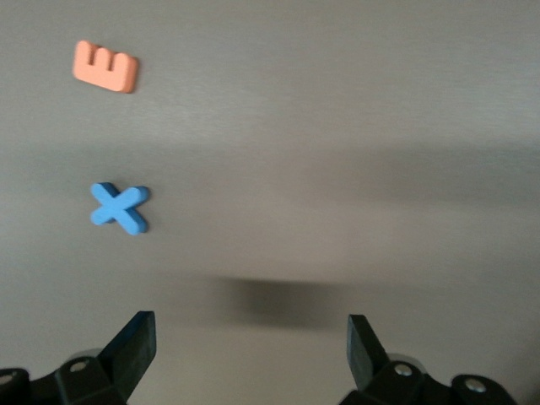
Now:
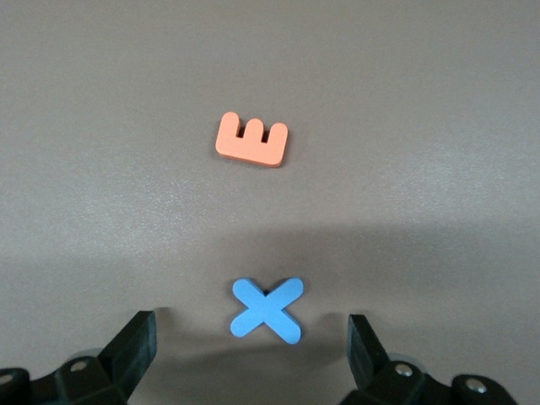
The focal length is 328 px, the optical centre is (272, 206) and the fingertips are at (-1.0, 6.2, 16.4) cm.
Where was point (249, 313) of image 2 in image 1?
[102, 209]
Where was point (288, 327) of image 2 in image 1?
[129, 223]
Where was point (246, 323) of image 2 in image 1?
[101, 216]
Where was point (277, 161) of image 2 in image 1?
[121, 88]
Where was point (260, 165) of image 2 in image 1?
[109, 91]
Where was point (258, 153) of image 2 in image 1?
[106, 80]
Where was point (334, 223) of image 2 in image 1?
[177, 140]
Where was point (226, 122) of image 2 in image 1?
[79, 50]
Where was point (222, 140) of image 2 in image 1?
[77, 67]
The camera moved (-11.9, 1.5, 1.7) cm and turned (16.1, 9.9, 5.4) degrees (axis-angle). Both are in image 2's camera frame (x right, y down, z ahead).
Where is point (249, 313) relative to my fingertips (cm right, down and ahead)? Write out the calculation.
In image 1: (102, 209)
Lens distortion: small
Without the rotation = (102, 209) rotated by (-16.1, -9.9, -5.4) degrees = (16, 333)
Parallax in x = 16 − 249 = -233 px
Pixels from centre = 16 − 272 = -256 px
Depth = (focal length × move right − pixels from centre × move ahead) ÷ parallax = (328 × (-11.9) − (-256) × 1.7) ÷ (-233) = (-3903.2 − (-435.2)) ÷ (-233) = -3468 ÷ (-233) = 14.9 cm
Right of the camera = (x − centre x) × depth ÷ focal length = (249 − 272) × 14.9 ÷ 328 = -1.0 cm
Down from the camera = (y − centre y) × depth ÷ focal length = (313 − 206) × 14.9 ÷ 328 = 4.9 cm
Offset = (right, down, depth) − fingertips = (-1.0, 4.9, 14.9) − (-1.0, 6.2, 16.4) = (0.0, -1.3, -1.5) cm
Would the fingertips close on that exact spot? maybe
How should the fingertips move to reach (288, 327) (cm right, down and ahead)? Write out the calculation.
In image 1: (129, 223)
Lens distortion: small
Without the rotation = (129, 223) rotated by (-16.1, -9.9, -5.4) degrees = (50, 346)
Parallax in x = 50 − 288 = -238 px
Pixels from centre = 50 − 272 = -222 px
Depth = (focal length × move right − pixels from centre × move ahead) ÷ parallax = (328 × (-11.9) − (-222) × 1.7) ÷ (-238) = (-3903.2 − (-377.4)) ÷ (-238) = -3525.8 ÷ (-238) = 14.8 cm
Right of the camera = (x − centre x) × depth ÷ focal length = (288 − 272) × 14.8 ÷ 328 = 0.7 cm
Down from the camera = (y − centre y) × depth ÷ focal length = (327 − 206) × 14.8 ÷ 328 = 5.5 cm
Offset = (right, down, depth) − fingertips = (0.7, 5.5, 14.8) − (-1.0, 6.2, 16.4) = (1.7, -0.7, -1.6) cm
Would the fingertips close on that exact spot? yes
